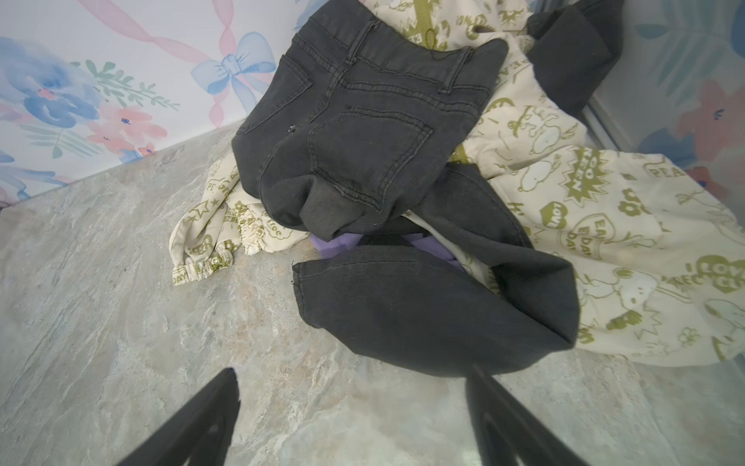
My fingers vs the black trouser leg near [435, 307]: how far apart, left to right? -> 72 mm right
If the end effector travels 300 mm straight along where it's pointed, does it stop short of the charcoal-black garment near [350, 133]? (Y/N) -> N
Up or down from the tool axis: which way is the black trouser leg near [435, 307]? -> down
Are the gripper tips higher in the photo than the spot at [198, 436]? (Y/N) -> Y
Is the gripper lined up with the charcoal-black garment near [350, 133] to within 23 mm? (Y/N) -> N
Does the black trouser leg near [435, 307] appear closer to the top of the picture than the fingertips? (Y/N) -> Y
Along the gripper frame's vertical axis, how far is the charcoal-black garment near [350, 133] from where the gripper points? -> 51 mm up
